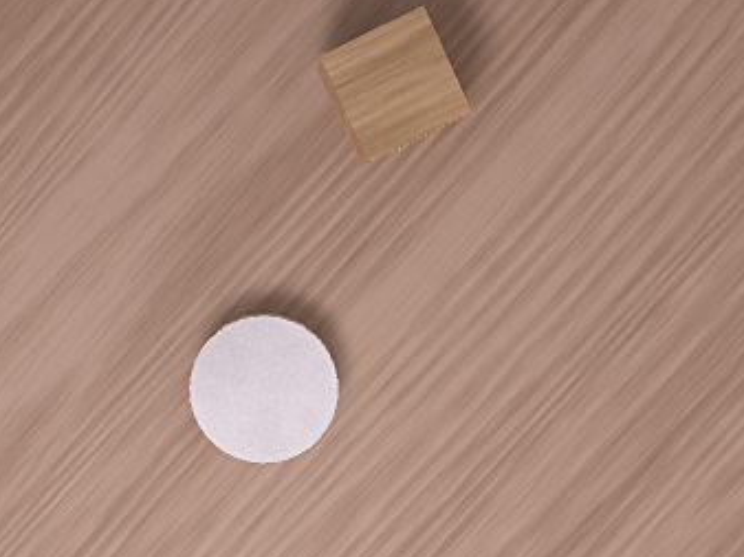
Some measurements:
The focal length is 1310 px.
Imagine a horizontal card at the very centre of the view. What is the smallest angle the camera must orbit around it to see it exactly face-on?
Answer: 5 degrees
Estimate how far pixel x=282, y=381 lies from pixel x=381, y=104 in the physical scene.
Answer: 87 millimeters
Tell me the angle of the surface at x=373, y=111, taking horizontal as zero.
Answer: 0 degrees
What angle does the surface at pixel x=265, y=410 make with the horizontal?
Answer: 0 degrees
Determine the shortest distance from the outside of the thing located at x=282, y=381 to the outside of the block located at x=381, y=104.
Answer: 51 millimeters
